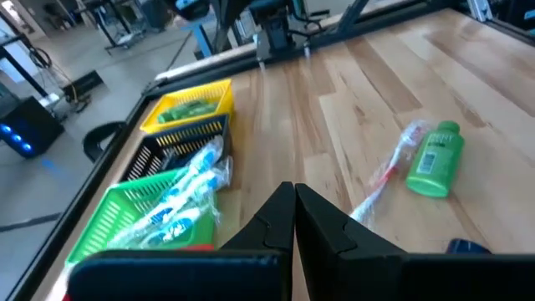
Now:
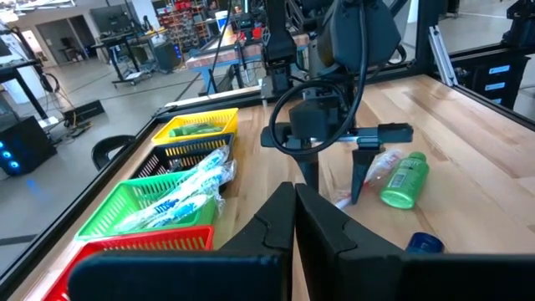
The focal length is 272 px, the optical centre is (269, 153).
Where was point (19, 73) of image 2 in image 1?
[7, 52]
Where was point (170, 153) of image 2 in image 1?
[162, 142]
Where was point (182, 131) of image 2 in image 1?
[172, 115]
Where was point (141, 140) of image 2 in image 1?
[133, 124]
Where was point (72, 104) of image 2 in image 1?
[69, 78]
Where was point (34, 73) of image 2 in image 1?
[22, 49]
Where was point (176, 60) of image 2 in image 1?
[166, 16]
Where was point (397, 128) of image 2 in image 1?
moved
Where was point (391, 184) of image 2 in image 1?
[420, 168]
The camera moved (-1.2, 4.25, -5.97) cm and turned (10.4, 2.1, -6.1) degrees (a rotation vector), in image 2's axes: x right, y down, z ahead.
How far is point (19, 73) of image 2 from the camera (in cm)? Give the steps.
Same point in image 1: (7, 52)
Lens distortion: small
Without the rotation = (7, 52) rotated by (-10.4, -2.1, 6.1) degrees = (13, 76)
Disparity in x = 13 - 19 = -6 px, too small to triangulate
Depth ≈ 343.3 cm
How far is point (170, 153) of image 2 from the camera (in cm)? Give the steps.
Same point in image 1: (162, 142)
Lens distortion: small
Without the rotation = (162, 142) rotated by (-10.4, -2.1, 6.1) degrees = (149, 180)
Disparity in y = 180 - 153 = 27 px
Pixels from centre = 180 - 153 = 27 px
Depth = (focal length · move down - pixels from centre · move ahead) / disparity = (272 · 4.25 - 27 · (-5.97)) / 27 = (1156 - (-161.19)) / 27 = 1317.19 / 27 = 48.8 cm
